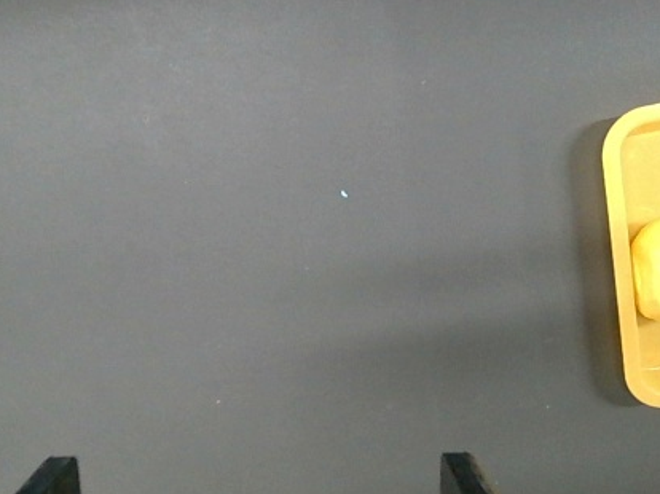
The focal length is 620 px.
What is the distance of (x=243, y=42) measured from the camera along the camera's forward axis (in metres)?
0.52

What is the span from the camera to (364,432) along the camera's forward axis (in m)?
0.58

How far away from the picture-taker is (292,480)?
585 millimetres

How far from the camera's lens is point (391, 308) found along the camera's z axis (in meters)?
0.56

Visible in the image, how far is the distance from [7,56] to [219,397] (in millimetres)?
354

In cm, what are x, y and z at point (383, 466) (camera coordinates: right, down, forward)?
(5.0, 20.8, 58.4)

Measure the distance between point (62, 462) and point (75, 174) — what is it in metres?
0.44

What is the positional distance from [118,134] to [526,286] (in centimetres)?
38.4

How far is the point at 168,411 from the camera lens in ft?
1.88

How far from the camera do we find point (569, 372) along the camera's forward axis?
22.56 inches

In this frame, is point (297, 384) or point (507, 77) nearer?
point (507, 77)

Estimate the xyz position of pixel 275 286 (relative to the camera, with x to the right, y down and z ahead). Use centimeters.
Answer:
(-5.0, 3.5, 55.5)

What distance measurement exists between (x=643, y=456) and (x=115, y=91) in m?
0.59

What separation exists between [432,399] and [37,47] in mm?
469

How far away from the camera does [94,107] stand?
52.6cm

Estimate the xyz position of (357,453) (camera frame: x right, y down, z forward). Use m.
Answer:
(0.026, 0.196, 0.581)

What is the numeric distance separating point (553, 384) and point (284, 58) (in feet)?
1.25

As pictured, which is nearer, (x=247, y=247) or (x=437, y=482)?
(x=247, y=247)

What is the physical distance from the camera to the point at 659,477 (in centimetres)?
59.1

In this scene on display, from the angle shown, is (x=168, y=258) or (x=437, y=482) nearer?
(x=168, y=258)

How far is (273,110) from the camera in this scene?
1.741ft
